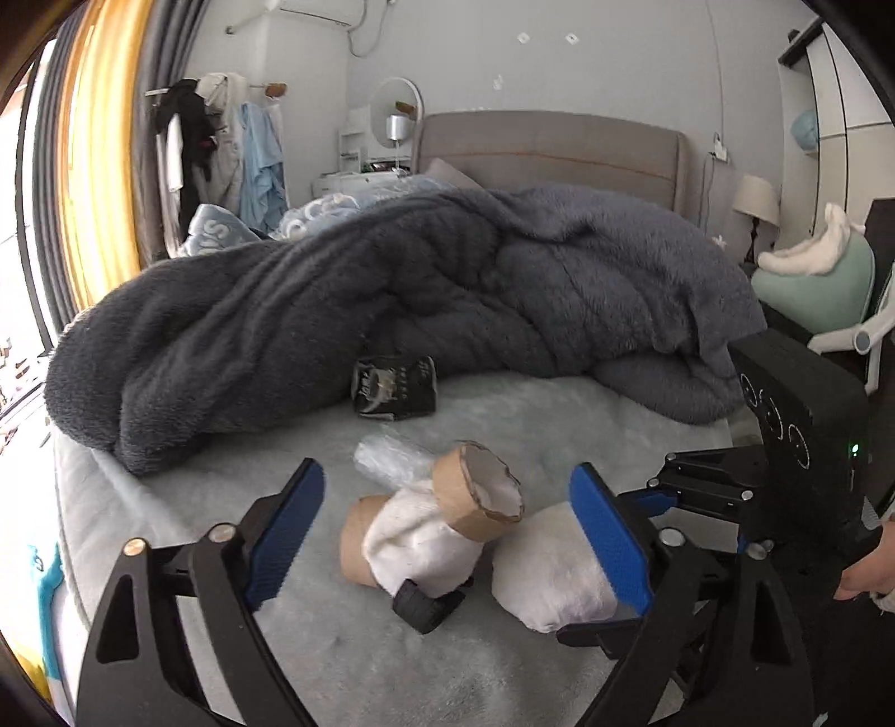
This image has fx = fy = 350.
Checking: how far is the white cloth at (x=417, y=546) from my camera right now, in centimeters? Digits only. 13
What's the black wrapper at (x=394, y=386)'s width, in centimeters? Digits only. 8
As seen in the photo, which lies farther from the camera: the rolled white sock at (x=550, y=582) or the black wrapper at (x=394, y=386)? black wrapper
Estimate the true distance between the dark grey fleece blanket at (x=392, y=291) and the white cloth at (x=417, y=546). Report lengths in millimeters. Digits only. 268
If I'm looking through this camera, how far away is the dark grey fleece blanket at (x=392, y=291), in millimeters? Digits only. 347
